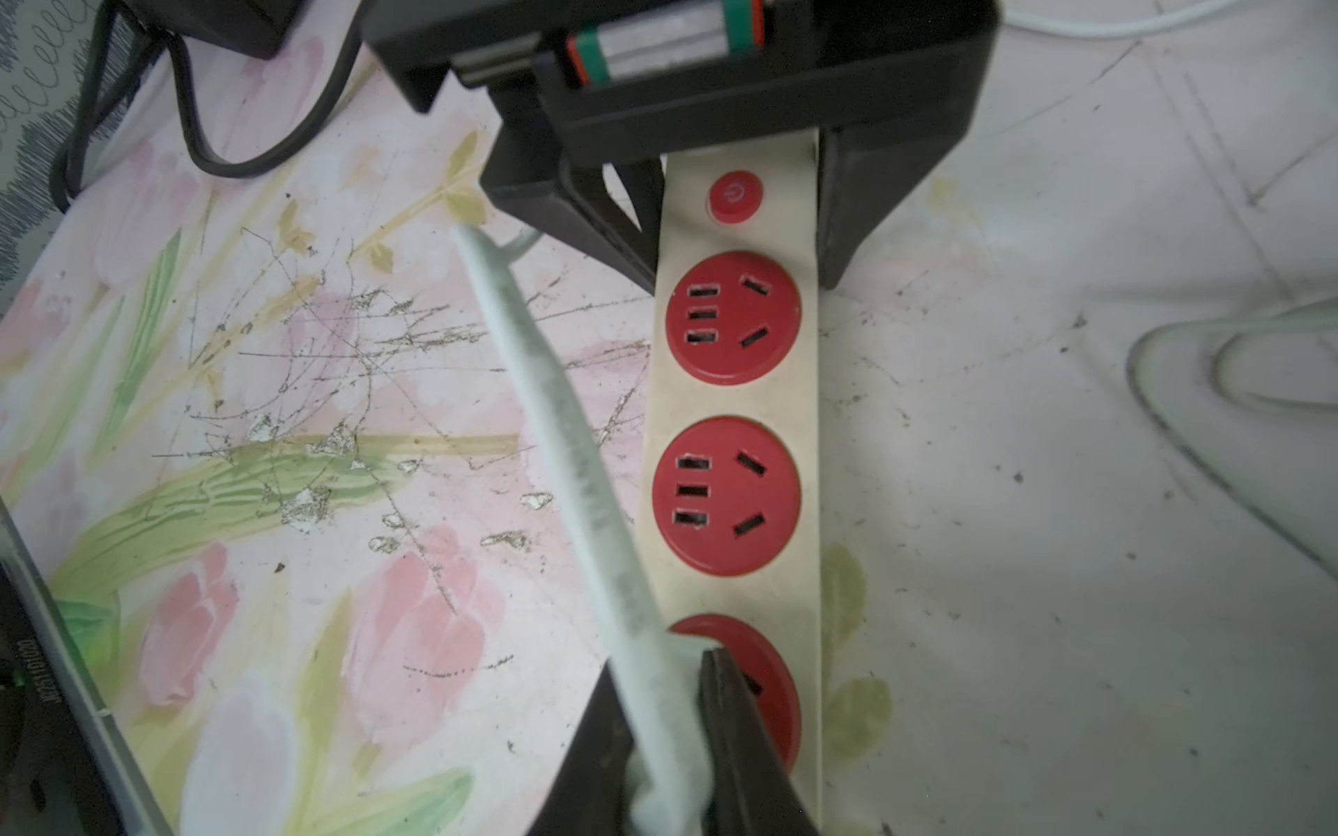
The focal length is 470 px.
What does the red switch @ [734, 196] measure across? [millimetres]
about 16 mm
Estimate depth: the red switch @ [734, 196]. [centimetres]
about 13.7 cm
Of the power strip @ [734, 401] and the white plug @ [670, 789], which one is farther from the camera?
the power strip
